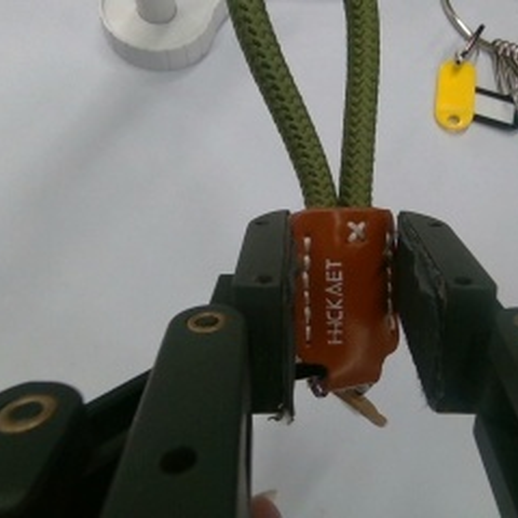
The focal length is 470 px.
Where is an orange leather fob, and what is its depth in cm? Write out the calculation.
Pixel: (344, 316)
Edges: (343, 209), (347, 386)
Size in pixels = √((347 − 343)² + (386 − 209)²) = 177 px
Real size ≈ 3.7 cm
Depth = focal length × real size ÷ size in pixels = 470 × 3.7 ÷ 177 = 9.8 cm
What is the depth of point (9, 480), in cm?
5.0
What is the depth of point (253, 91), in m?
0.255
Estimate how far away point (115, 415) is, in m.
0.070
